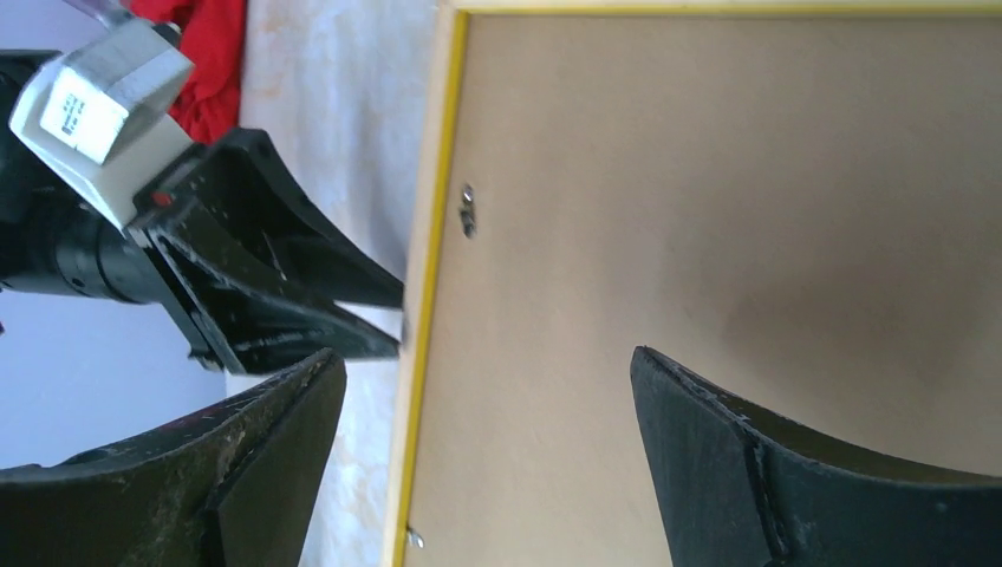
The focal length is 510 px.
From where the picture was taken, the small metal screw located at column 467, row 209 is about 0.24 meters away.
